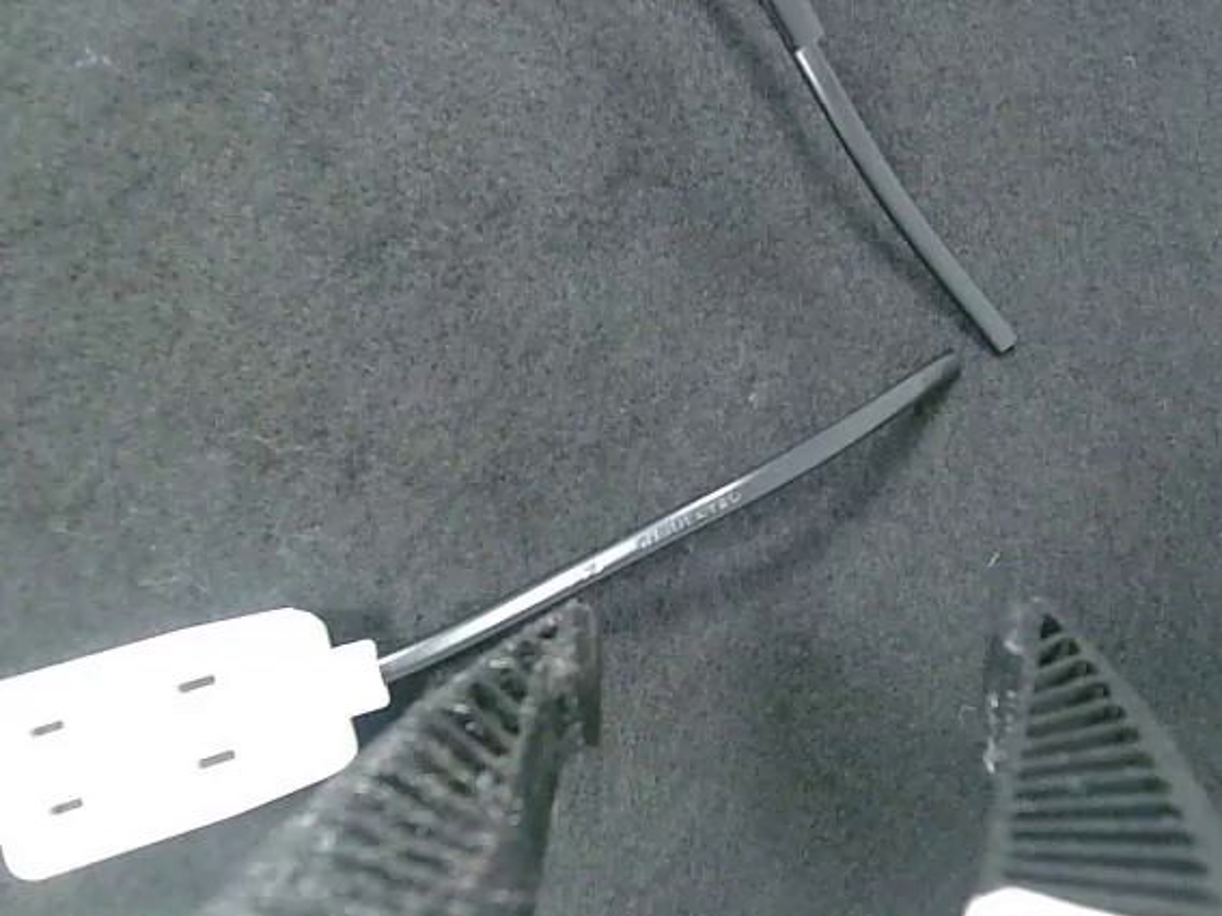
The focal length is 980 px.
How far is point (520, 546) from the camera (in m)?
0.18
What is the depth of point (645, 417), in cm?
18.5
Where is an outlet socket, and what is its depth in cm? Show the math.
Pixel: (173, 742)
Opposite edges: (156, 639), (208, 824)
Size in pixels = sqrt((208 - 156)^2 + (824 - 639)^2) = 192 px
Actual size ≈ 2.9 cm
Distance from the camera = focal length * actual size / size in pixels = 980 * 2.9 / 192 = 14.8 cm
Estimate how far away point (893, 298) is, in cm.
19.5
